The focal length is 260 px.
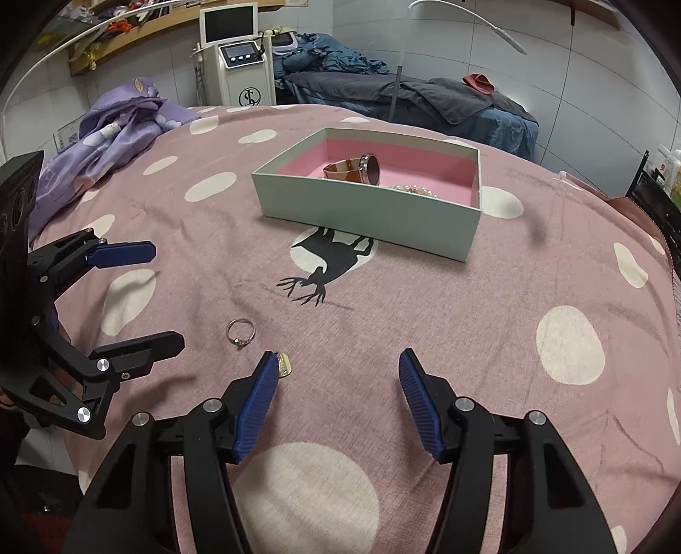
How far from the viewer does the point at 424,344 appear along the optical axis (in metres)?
0.14

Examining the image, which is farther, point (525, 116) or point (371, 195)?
point (525, 116)

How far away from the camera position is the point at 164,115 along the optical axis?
1.457ft

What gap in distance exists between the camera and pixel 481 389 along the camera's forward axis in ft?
0.39

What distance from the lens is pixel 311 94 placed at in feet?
4.02

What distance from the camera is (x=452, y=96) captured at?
614mm

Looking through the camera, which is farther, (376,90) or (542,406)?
(376,90)

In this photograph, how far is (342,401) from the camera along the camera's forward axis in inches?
4.79

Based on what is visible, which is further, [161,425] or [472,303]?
[472,303]

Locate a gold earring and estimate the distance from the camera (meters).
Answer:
(285, 365), 0.138 meters

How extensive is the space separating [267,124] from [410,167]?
33.2 cm

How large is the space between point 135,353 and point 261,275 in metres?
0.11

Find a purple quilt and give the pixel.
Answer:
(111, 137)

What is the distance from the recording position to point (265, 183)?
0.702 ft

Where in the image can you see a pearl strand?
(416,189)

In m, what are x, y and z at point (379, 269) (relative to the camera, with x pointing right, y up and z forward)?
(0.028, 0.012, 0.187)

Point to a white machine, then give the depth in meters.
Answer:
(243, 73), 0.972 meters

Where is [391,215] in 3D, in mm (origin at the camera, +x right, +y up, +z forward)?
(38, 53, 186)

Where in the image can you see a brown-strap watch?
[356,168]

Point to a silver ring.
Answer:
[241,331]

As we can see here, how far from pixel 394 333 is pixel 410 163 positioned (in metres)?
0.23

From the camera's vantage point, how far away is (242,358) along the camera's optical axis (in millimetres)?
142

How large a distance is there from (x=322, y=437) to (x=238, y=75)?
5.137 feet
